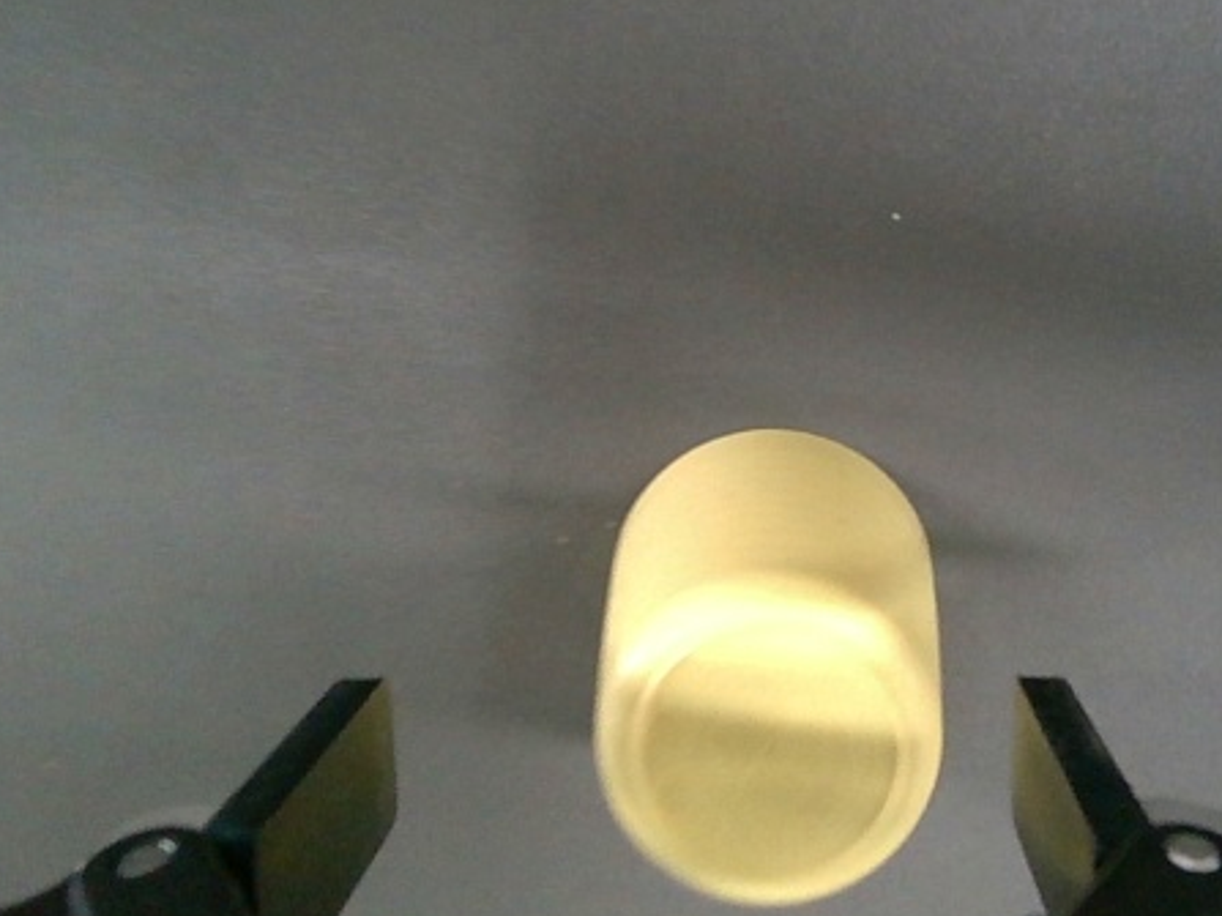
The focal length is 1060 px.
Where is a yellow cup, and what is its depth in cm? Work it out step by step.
Pixel: (772, 715)
Edges: (600, 667), (936, 667)
Apparent size = 936 - 600 = 336 px
Physical size ≈ 5.5 cm
Distance = focal length * physical size / apparent size = 1060 * 5.5 / 336 = 17.4 cm
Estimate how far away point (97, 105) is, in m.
0.24
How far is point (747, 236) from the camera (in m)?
0.24
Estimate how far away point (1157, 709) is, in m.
0.25
